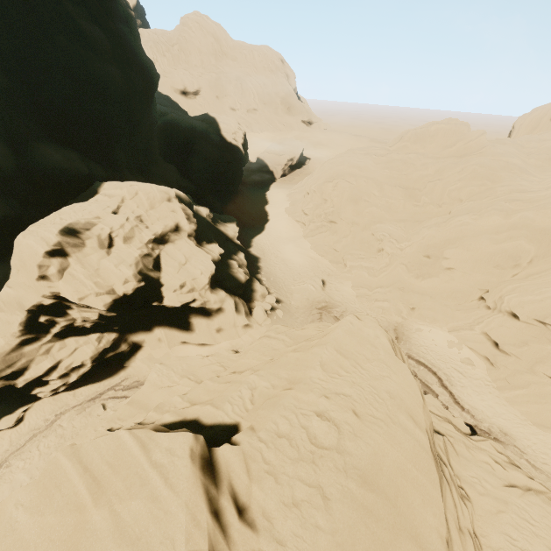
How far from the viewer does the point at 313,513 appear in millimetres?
6242

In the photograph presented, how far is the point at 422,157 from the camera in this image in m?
32.3

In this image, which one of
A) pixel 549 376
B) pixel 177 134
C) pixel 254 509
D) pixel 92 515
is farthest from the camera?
pixel 177 134

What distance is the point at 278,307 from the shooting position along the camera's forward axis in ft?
90.1

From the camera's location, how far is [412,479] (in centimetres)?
729

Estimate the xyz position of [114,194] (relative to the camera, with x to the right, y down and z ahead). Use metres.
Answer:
(-12.18, -6.15, 21.22)

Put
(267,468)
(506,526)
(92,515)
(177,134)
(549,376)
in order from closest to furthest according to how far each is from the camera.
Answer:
(92,515) → (267,468) → (506,526) → (549,376) → (177,134)

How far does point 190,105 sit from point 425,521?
89.2m

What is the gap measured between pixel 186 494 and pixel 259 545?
1.95 metres

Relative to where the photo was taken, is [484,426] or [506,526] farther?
[484,426]

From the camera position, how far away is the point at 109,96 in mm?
27312

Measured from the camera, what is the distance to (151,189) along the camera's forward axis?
70.1 feet

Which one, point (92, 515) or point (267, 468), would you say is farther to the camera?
point (267, 468)

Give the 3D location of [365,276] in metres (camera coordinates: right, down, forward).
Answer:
(9.98, 0.10, 31.00)

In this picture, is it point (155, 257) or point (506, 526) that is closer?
point (506, 526)

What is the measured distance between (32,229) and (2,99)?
15515 mm

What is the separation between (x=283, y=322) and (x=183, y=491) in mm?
20285

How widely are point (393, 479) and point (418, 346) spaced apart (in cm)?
2036

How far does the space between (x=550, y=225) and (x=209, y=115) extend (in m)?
46.4

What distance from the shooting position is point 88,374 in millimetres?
20142

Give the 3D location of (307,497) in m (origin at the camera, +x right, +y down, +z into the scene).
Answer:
(0.73, 5.13, 6.46)

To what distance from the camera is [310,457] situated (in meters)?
7.00

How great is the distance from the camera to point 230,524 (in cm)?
577
